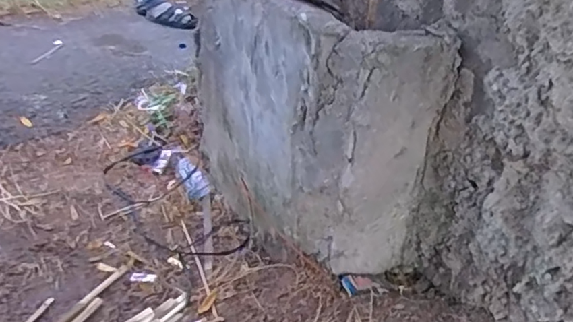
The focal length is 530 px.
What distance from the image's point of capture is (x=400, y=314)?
1067mm

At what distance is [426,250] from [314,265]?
0.26 m

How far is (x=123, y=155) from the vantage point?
162.7cm

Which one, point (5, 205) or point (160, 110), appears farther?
point (160, 110)

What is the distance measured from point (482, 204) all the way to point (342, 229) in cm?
28.1

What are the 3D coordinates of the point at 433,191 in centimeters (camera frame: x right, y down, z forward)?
(31.5, 6.6, 112.2)

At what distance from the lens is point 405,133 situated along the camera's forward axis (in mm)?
1029

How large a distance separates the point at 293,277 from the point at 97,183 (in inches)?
26.96

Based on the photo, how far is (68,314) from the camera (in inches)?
44.87

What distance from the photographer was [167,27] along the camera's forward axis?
99.54 inches

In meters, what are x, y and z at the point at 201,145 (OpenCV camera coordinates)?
(-0.257, -0.045, 1.623)

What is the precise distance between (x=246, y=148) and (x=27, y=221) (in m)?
0.60

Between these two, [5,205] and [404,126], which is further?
[5,205]

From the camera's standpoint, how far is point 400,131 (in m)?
1.02

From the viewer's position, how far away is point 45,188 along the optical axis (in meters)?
1.50

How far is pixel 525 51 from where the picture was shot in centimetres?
88.4

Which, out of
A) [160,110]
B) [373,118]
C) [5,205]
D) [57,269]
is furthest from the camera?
[160,110]

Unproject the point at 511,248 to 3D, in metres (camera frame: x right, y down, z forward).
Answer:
(0.421, 0.164, 0.967)

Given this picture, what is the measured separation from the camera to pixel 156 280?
121.9cm

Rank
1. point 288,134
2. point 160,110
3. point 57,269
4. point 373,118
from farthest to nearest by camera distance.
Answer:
point 160,110
point 57,269
point 288,134
point 373,118

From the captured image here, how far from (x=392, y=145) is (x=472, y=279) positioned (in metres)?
0.33

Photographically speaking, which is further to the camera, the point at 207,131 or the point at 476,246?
the point at 207,131

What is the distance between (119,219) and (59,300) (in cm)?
27.9
